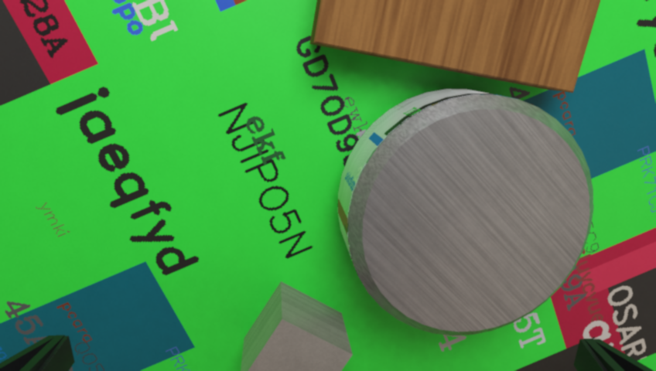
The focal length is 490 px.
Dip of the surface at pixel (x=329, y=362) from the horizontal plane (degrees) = 0
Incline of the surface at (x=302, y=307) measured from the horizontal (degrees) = 90
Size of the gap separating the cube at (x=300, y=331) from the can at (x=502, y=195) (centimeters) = 2
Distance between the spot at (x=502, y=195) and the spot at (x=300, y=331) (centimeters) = 8
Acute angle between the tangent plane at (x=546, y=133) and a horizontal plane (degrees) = 0
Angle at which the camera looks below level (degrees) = 74
